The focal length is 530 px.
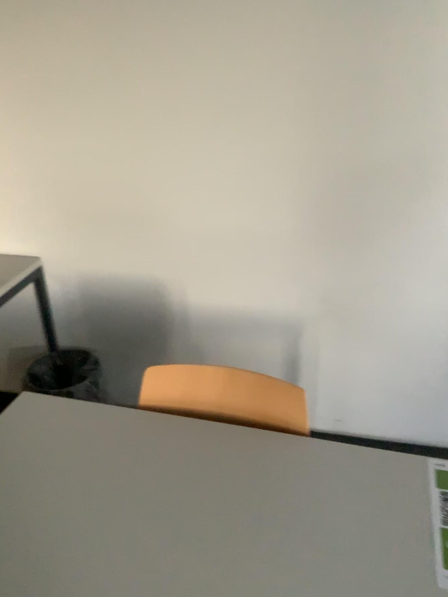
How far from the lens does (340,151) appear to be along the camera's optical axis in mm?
1718

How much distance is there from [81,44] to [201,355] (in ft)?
4.04

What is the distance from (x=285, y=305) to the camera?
2.02m

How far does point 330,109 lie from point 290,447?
1066 millimetres

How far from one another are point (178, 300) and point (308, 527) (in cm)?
127

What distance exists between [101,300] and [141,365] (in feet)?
1.08

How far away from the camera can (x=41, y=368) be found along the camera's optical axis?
2373 mm

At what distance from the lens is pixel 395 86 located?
1.59 m

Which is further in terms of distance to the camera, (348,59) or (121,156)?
(121,156)

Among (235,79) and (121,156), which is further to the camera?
(121,156)

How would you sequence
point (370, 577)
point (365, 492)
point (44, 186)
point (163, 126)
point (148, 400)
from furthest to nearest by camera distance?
point (44, 186)
point (163, 126)
point (148, 400)
point (365, 492)
point (370, 577)

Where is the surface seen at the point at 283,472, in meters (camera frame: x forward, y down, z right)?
(1.08, 0.35, 0.12)

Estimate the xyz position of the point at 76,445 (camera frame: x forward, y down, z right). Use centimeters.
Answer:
(117, 32, -32)

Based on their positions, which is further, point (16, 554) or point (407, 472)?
point (407, 472)

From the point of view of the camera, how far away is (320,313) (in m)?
2.00

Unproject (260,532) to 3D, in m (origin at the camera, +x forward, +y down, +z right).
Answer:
(0.96, 0.42, 0.07)

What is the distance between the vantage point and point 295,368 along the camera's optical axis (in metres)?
2.13

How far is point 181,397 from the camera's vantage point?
1.30 m

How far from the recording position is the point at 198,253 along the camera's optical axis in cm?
200

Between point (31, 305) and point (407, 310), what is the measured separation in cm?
155

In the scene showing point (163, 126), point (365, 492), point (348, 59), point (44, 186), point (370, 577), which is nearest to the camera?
point (370, 577)

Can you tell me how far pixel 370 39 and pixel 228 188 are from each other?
2.09ft

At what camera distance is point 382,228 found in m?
1.80
